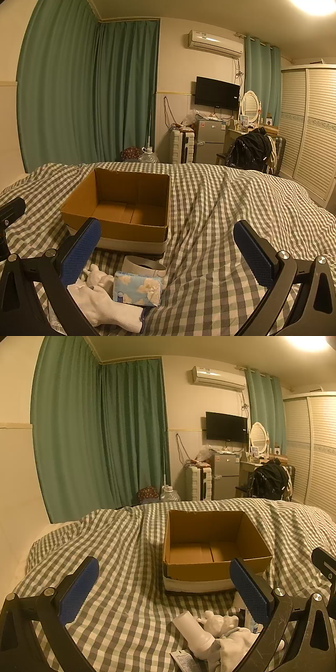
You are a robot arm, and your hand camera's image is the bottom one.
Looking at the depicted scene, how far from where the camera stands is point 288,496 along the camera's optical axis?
1447mm

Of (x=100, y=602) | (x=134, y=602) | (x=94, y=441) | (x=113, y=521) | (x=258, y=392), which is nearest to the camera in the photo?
(x=100, y=602)

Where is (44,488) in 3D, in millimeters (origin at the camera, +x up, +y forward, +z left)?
(104, 716, 710)

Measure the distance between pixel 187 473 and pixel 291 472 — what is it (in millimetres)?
1861

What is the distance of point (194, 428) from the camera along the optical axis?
2.20 metres

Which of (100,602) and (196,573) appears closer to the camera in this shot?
(100,602)

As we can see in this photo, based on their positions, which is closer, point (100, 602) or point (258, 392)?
point (100, 602)

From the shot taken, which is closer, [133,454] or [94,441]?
[94,441]

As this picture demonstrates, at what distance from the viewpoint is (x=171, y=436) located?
2.23m

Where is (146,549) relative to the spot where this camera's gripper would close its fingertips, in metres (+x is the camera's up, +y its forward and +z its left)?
(-0.077, 0.270, 0.051)

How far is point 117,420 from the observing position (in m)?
2.06

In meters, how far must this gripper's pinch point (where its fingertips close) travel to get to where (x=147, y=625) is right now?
0.16

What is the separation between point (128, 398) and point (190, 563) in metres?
2.49

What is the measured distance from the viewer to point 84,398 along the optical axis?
4.141ft

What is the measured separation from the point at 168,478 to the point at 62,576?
2281 millimetres

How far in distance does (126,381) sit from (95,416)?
2.748 ft

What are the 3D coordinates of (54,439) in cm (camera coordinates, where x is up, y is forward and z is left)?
(46.6, 83.5, 78.5)

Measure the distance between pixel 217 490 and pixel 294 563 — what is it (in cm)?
190.1

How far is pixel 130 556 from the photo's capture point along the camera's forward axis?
0.38m

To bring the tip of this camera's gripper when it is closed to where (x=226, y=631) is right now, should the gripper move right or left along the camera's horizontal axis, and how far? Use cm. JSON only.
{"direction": "right", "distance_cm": 11.1}

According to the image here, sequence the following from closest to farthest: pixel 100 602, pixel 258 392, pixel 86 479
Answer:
pixel 100 602, pixel 86 479, pixel 258 392

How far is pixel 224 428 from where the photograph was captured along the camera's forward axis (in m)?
2.17

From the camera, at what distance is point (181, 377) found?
191.0 cm

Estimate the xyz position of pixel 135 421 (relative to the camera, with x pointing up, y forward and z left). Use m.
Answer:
(1.251, 2.143, 0.479)

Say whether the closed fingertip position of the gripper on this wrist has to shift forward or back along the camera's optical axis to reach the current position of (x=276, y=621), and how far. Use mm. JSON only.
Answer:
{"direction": "back", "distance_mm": 85}

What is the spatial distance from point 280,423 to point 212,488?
6.686ft

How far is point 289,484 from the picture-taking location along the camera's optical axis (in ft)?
4.58
